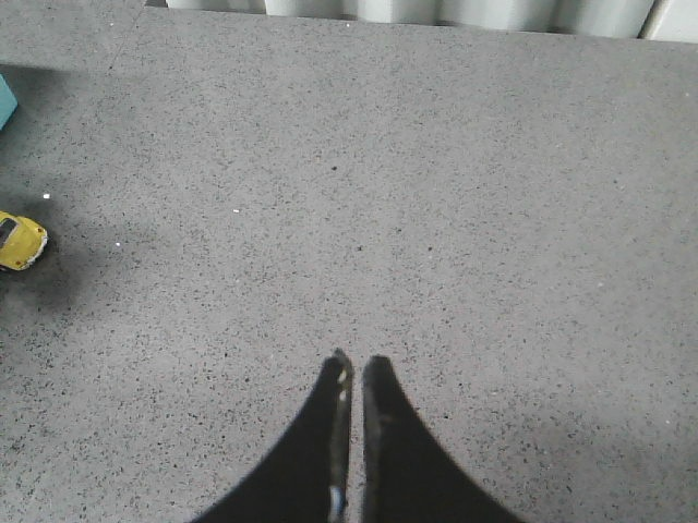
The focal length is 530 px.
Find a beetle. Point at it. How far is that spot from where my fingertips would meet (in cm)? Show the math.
Where the fingertips would meet: at (356, 394), depth ≈ 11.7 cm
Beetle: at (20, 243), depth ≈ 43.9 cm
Forward = object depth - fingertip depth = 43.9 - 11.7 = 32.2 cm
Right of the fingertips ≈ -27.2 cm
Down from the fingertips ≈ -3.7 cm
Distance = √(forward² + right² + down²) = √(32.2² + (-27.2)² + (-3.7)²) = 42.3 cm
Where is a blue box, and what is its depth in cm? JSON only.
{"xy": [5, 100], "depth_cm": 54.2}
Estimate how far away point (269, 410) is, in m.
0.390
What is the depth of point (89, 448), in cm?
38.0
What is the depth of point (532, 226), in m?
0.461
